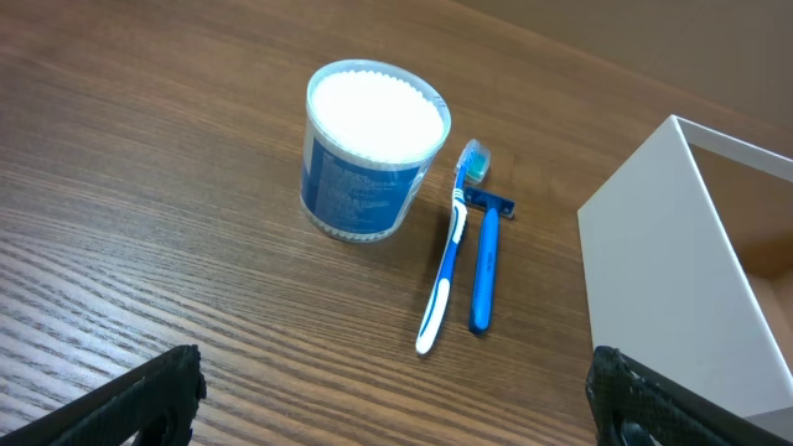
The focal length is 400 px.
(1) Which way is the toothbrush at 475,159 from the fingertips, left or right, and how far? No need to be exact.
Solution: Right 6 centimetres
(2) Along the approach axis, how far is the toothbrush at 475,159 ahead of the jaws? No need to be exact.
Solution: 25 centimetres
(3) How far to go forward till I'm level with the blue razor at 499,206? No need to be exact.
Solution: 21 centimetres
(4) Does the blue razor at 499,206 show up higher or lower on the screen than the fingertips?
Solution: Higher
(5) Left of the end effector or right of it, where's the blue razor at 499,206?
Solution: Right
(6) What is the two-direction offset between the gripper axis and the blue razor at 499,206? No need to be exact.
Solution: Right 8 centimetres, down 5 centimetres
